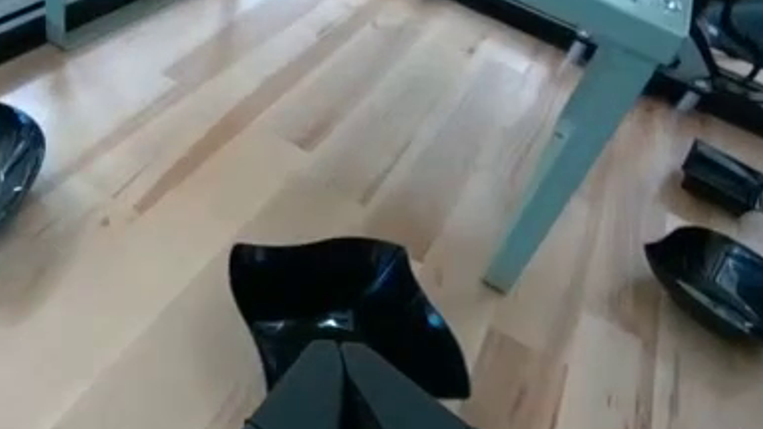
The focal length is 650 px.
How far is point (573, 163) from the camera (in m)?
0.290
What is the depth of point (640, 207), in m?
0.449
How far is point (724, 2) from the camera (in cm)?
54.3
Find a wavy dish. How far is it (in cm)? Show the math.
Pixel: (344, 306)
Endpoints: (238, 308), (444, 320)
Span in pixels = √((444 - 238)² + (320 - 308)²) = 206 px
Physical span ≈ 8.9 cm
Distance from the camera = focal length × physical span / span in pixels = 650 × 8.9 / 206 = 28.1 cm
